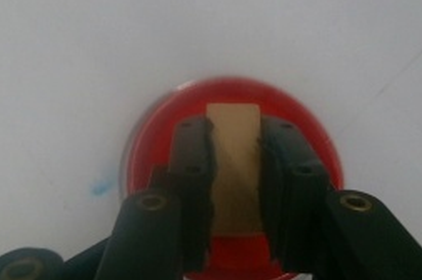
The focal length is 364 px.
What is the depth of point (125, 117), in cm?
14.5
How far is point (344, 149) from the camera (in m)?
0.15
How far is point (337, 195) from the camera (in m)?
0.07
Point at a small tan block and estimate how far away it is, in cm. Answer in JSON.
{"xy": [234, 155], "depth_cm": 9.9}
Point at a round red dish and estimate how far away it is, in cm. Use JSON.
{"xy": [162, 132], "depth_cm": 13.1}
